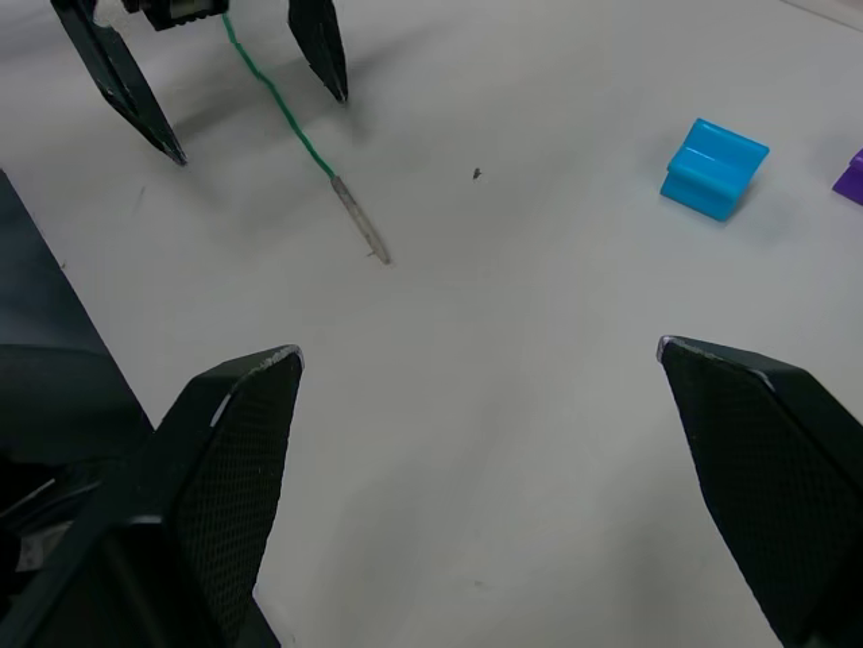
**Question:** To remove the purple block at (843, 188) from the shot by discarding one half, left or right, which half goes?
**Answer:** right

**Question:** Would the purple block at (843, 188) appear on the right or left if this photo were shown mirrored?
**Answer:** left

